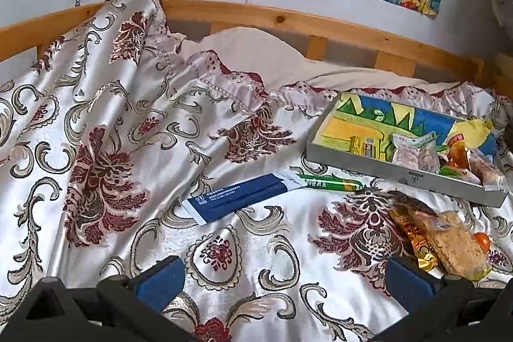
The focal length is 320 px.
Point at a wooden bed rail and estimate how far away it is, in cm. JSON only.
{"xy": [319, 31], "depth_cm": 74.2}
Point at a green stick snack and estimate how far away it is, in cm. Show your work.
Position in the image: (316, 181)
Edge pixels: (302, 179), (364, 186)
Apparent size = √((364 - 302)² + (186 - 179)²) = 62 px
Real size ≈ 9.2 cm
Depth = focal length · real size / apparent size = 320 · 9.2 / 62 = 47.5 cm
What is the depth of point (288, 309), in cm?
27.0
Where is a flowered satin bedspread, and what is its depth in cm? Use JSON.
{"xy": [72, 220], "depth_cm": 23.7}
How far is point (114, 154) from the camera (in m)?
0.392
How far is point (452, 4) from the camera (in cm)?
72.4
